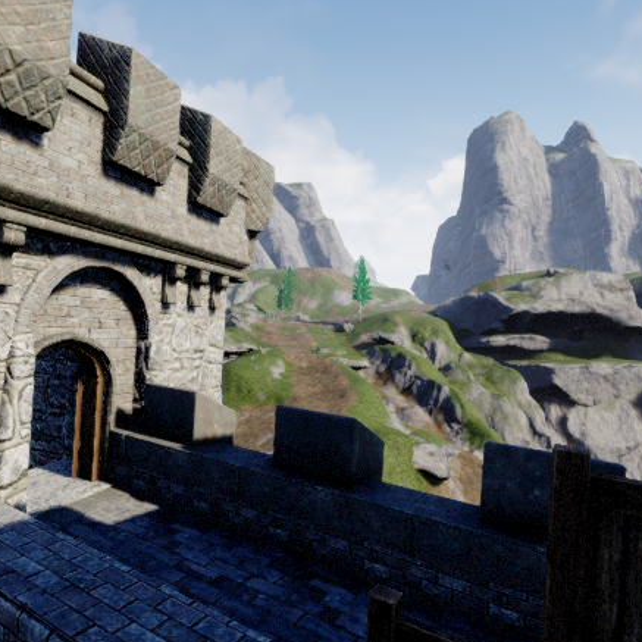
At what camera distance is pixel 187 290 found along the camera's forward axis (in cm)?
1067

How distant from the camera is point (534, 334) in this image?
7333 cm

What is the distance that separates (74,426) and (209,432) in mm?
3294

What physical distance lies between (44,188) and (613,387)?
77907mm

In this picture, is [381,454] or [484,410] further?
[484,410]

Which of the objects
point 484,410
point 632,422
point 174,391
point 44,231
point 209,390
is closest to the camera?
point 44,231

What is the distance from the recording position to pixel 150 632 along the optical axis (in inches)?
128

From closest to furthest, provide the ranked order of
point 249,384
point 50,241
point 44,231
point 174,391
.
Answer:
point 44,231 → point 50,241 → point 174,391 → point 249,384

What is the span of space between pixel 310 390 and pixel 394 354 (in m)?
17.5

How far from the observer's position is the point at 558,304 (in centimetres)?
7148

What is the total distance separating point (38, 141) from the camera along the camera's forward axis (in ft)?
20.0

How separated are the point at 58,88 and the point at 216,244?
531 cm

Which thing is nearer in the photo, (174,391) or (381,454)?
(381,454)

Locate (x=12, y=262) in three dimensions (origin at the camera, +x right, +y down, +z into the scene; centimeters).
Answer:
(-449, -85, 630)

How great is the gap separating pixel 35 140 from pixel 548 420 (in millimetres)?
73359

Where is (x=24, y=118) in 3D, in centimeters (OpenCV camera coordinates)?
(-383, -261, 562)

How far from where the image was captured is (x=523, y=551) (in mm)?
5473

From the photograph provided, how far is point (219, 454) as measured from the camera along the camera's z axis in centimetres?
774

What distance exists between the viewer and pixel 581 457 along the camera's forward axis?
102 inches

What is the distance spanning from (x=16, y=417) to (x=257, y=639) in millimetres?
4988

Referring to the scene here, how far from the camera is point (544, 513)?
18.6 feet

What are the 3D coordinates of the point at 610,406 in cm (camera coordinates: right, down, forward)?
(3861, 1164, 6958)
